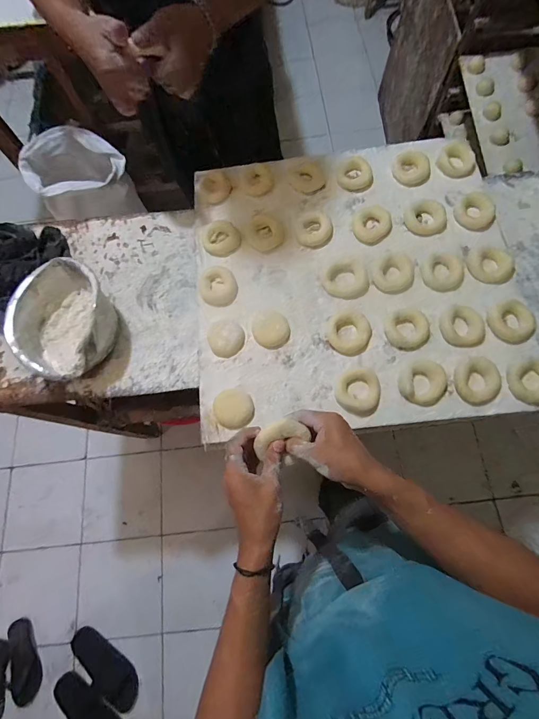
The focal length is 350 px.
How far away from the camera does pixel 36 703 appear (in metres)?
1.098

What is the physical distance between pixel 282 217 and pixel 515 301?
439 mm

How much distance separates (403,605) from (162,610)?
1.170 metres

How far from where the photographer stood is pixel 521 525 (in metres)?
1.186

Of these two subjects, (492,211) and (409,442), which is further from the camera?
(409,442)

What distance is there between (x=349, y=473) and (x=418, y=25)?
68.71 inches

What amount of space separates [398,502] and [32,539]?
1420 mm

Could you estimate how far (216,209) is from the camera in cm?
69.8

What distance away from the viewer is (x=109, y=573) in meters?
1.214

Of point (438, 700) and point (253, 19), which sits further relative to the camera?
point (253, 19)

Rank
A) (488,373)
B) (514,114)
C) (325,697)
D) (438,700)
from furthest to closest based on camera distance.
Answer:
(514,114)
(488,373)
(325,697)
(438,700)

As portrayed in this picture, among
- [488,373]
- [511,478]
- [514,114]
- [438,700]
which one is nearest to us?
[438,700]

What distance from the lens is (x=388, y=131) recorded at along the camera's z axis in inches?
66.71

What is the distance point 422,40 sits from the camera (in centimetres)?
131.4

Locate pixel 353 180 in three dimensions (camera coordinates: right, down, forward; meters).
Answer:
(0.169, -0.359, 0.702)

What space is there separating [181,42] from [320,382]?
1.831ft

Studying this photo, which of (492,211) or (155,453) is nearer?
(492,211)

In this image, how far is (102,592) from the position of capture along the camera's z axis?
1196 millimetres

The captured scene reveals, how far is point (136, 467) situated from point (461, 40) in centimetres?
179.8

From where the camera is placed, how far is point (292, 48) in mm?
1883

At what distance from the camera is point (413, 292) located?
24.25 inches

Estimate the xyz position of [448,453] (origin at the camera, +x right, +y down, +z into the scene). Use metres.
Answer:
(0.655, 0.343, 1.281)

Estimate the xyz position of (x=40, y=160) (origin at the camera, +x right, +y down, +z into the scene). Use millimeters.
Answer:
(-791, -686, 1206)
